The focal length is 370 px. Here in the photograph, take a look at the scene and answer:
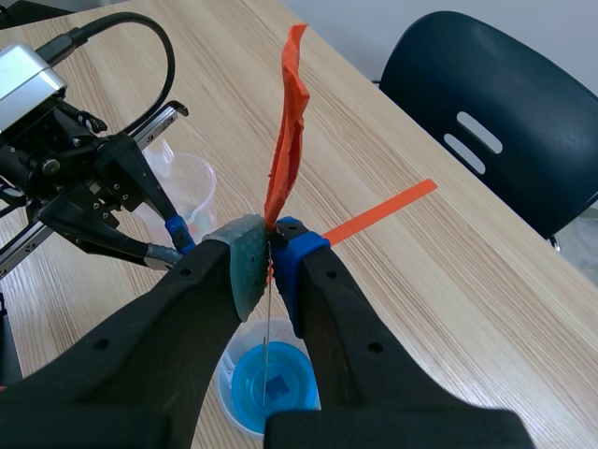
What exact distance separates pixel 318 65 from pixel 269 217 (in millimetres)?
595

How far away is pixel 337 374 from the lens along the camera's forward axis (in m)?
0.07

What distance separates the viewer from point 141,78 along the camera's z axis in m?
0.60

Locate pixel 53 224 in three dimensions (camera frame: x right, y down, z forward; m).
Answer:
(-0.144, 0.001, 0.207)

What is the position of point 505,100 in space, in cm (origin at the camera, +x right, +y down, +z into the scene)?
(33.3, -20.2, 59.9)

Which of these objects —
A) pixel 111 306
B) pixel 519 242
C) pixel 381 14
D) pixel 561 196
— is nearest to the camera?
pixel 111 306

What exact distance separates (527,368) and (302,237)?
40.6cm

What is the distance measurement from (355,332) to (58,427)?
0.05m

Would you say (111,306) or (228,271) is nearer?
(228,271)

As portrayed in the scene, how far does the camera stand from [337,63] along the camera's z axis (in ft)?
2.13

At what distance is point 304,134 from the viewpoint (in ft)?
1.81

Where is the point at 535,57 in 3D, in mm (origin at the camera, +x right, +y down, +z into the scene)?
(368, -263, 575)

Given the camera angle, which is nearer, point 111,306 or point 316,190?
point 111,306

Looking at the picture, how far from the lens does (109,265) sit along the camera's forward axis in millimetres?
424

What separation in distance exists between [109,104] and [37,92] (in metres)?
0.45

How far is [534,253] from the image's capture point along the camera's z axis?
0.47 m

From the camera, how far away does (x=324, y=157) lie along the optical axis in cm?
53.2

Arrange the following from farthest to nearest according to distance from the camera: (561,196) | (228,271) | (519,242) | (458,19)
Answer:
(458,19)
(561,196)
(519,242)
(228,271)

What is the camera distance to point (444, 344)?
0.40 m

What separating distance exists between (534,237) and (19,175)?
0.55m

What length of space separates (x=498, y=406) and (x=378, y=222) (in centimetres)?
24.1

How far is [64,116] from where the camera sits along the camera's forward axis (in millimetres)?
225

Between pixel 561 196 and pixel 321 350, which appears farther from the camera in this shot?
pixel 561 196
